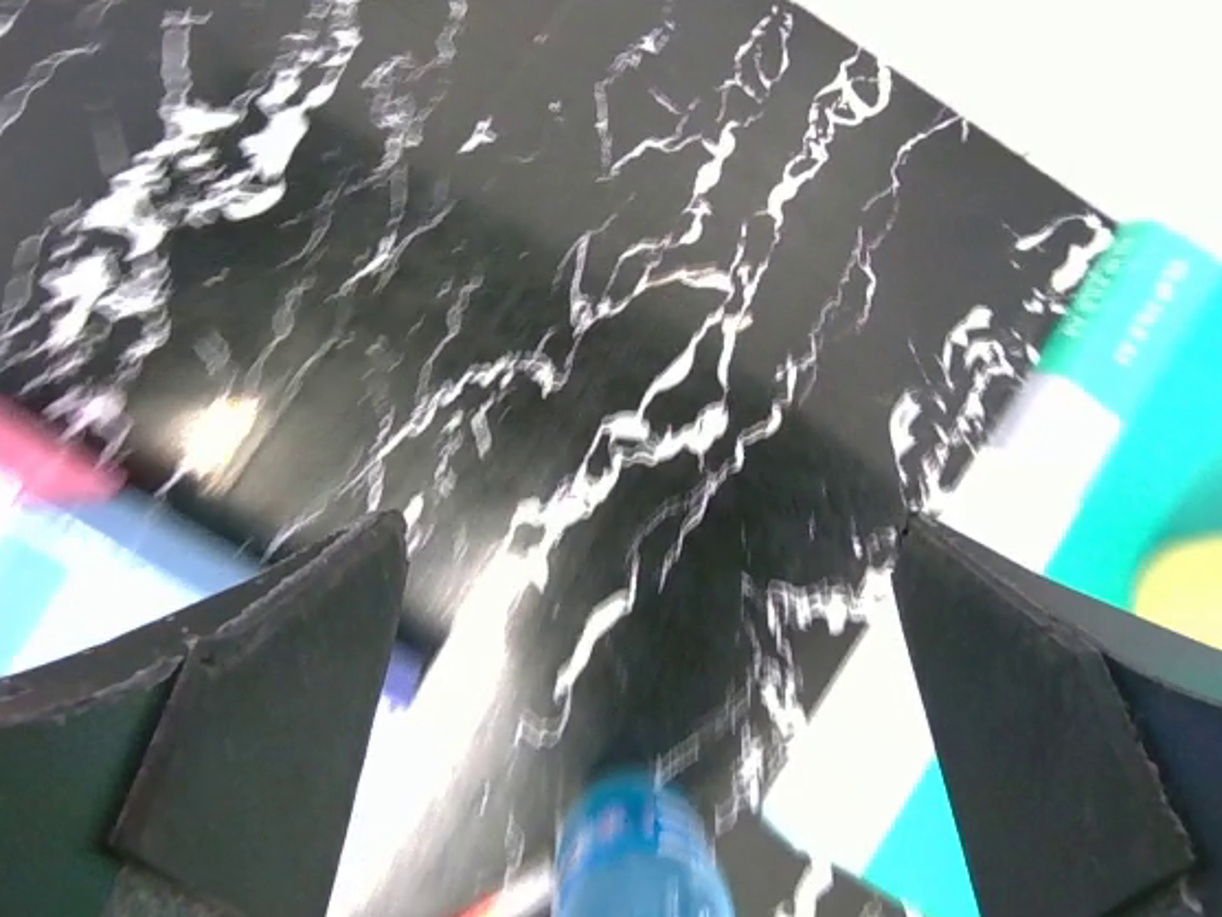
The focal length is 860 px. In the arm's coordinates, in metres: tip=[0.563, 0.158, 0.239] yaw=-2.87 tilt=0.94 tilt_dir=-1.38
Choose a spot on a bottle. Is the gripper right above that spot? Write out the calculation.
Bottle: pixel (637, 872)
Spot straight below the gripper: (590, 499)
Gap right in the picture ≈ 0.013 m
Gap up in the picture ≈ -0.128 m
Picture right, in the arm's axes = (cos(yaw), sin(yaw)) = (cos(-2.87), sin(-2.87)) = (-0.963, -0.268)
Picture up, in the arm's axes = (-sin(yaw), cos(yaw)) = (0.268, -0.963)
Move = gap right · picture right + gap up · picture up = 0.013 · (-0.963, -0.268) + (-0.128) · (0.268, -0.963) = (-0.047, 0.120) m
New position = tip + move = (0.563, 0.158) + (-0.047, 0.120) = (0.516, 0.278) m
Distance to move = √((-0.047)² + 0.120²) = 0.129 m
Lined up (within 0.02 m)? 0.129 ≥ 0.02, so no
